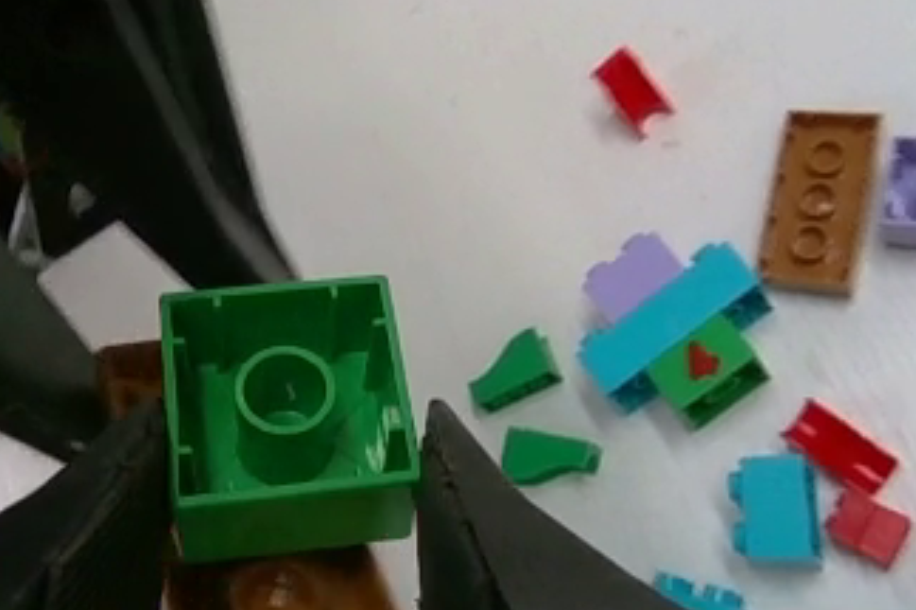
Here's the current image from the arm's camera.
If you average the pixel positions of the green brick at <290, 409> and the blue brick at <775, 483>, is the result to the right or left of the blue brick at <775, 483>?
Answer: left
If you traced a finger across the picture starting from its right side, would it hit the blue brick at <775, 483> after the green brick at <290, 409>?
Answer: no
Would it be incorrect to say the green brick at <290, 409> sits farther from the lens than the blue brick at <775, 483>?
Answer: yes
Assuming they are the same real size, which would fill more of this camera's frame, the blue brick at <775, 483> or the green brick at <290, 409>?
Answer: the green brick
